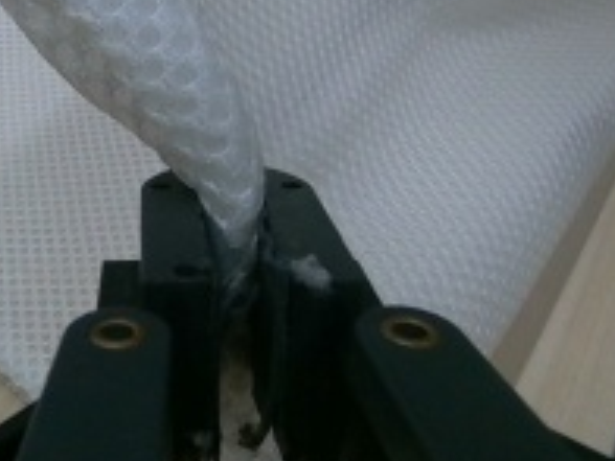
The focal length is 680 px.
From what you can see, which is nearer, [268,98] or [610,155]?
[268,98]

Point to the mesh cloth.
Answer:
(378, 1)

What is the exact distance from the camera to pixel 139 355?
0.065 metres

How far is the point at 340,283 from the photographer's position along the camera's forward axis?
0.080 m

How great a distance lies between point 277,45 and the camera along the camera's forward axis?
0.626 ft

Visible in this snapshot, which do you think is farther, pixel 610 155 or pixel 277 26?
pixel 610 155

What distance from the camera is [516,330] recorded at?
199 mm

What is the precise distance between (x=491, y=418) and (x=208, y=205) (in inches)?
1.92

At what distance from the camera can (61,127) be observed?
0.764ft

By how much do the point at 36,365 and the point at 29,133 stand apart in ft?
0.305

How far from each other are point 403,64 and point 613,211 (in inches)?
3.02

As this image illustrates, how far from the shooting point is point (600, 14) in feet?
0.854

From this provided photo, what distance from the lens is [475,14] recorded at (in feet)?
0.817

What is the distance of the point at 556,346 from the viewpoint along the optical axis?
197 mm

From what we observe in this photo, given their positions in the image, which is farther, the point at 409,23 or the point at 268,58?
the point at 409,23

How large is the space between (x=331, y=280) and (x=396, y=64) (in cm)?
16.2

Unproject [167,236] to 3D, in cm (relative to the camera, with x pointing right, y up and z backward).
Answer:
(-1.8, -0.1, -8.5)

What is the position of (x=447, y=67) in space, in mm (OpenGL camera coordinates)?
(45, 54, -235)
